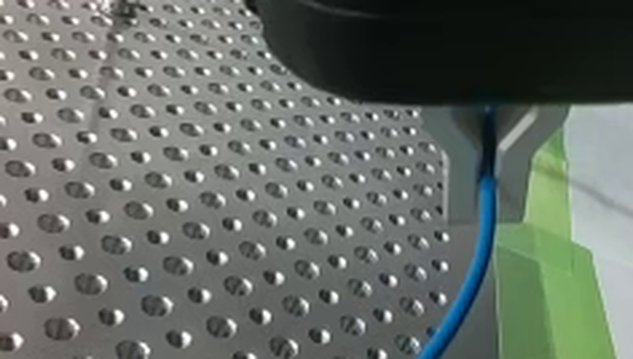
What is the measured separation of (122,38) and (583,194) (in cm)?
23.7

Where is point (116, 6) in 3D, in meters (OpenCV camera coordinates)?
(-0.092, -0.081, 0.395)

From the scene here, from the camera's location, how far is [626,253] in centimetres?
37.7

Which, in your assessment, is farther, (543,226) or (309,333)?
(543,226)

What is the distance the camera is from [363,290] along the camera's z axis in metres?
0.291

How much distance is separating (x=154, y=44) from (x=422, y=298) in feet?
0.583

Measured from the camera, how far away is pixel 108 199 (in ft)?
0.935

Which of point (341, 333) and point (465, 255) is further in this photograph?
point (465, 255)

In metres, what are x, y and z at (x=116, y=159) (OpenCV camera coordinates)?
(-0.071, -0.007, 0.304)

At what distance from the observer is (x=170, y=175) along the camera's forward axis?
30.6 cm

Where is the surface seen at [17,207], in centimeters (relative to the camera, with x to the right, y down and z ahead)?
(-9.2, 0.9, 26.9)

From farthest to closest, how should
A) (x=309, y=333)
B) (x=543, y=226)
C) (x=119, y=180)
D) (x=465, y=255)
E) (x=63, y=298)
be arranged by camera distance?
(x=543, y=226) → (x=465, y=255) → (x=119, y=180) → (x=309, y=333) → (x=63, y=298)

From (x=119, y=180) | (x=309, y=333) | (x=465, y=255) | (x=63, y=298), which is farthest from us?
(x=465, y=255)

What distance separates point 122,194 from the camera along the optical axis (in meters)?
0.289

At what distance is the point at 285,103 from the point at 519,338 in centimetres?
15.7

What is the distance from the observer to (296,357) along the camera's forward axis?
25.2cm

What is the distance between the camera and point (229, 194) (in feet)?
1.012

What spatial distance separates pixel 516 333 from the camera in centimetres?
29.5

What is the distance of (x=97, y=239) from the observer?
26.8 centimetres

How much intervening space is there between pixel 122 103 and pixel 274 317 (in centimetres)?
12.2

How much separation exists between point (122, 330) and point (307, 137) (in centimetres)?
14.4

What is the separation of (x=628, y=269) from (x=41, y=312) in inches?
9.97
